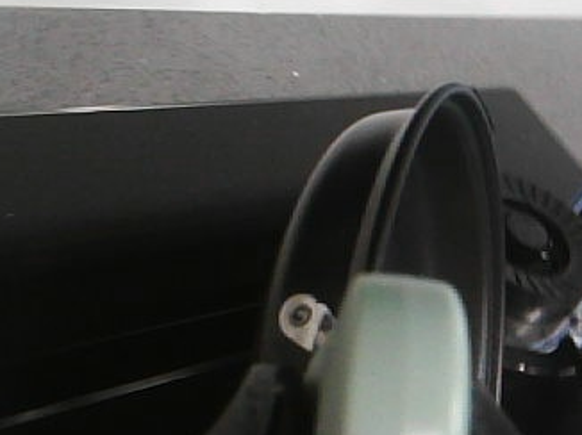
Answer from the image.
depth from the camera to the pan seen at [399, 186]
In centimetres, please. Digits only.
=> 18.0
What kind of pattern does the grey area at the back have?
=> Fine speckles
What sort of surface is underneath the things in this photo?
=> They are over a shiny black surface that looks like a stovetop.
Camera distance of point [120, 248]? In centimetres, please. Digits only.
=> 47.6
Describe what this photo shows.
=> A dark, round pan is tipped up on its side over a glossy black surface, with a pale green, rounded piece in front of it that may be its handle. On the right is a dark round fitting that looks like a stove burner. Behind the black surface is a grey, speckled area with a white strip along the top.
